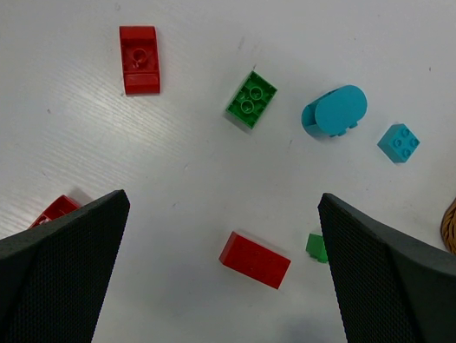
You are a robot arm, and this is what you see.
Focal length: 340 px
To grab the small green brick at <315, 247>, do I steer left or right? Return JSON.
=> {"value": "right"}
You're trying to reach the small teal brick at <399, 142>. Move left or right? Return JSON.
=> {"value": "right"}
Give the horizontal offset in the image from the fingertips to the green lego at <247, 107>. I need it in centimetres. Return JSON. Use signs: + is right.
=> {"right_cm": 1.5}
